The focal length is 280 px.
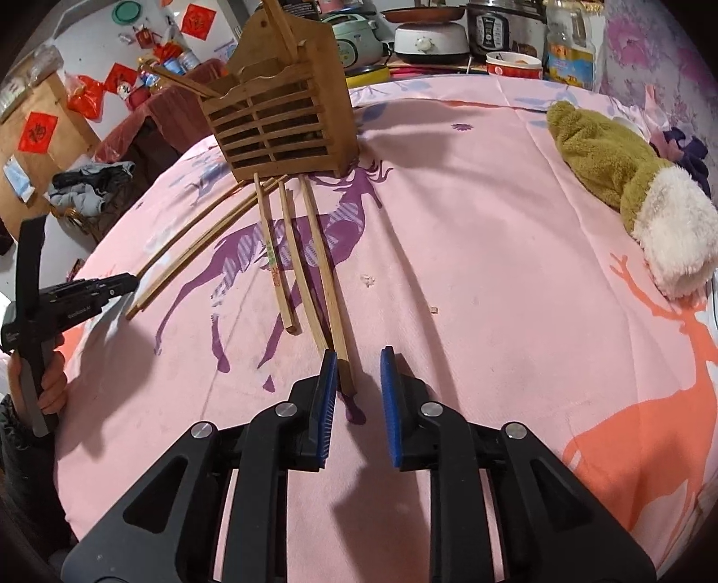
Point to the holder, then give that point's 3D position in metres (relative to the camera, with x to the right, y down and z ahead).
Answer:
(278, 121), at (-0.076, -0.156, 0.219)

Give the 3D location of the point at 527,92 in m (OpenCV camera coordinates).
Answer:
(0.277, -0.322, 0.306)

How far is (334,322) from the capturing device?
0.145 m

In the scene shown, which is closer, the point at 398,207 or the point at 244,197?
the point at 398,207

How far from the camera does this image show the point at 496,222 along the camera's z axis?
0.162m

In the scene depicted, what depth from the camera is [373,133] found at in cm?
28.9

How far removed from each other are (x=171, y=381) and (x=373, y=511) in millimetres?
148

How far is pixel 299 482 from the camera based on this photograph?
0.326 feet

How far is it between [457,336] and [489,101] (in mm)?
372

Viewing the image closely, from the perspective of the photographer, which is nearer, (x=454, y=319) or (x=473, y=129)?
(x=454, y=319)

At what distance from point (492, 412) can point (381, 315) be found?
2.90 inches

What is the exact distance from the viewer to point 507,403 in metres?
0.100

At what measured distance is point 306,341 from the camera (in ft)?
0.473

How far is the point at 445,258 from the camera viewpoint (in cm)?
15.5

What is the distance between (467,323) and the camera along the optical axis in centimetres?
12.8

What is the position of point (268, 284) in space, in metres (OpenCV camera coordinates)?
(-0.061, -0.002, 0.178)

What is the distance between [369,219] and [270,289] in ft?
0.271

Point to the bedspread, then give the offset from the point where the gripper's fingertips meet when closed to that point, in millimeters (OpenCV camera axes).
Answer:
(471, 269), offset (61, -46, 16)

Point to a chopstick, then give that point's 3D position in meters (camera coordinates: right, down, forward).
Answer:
(323,269), at (-0.022, -0.011, 0.169)

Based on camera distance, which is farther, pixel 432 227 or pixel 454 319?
pixel 432 227
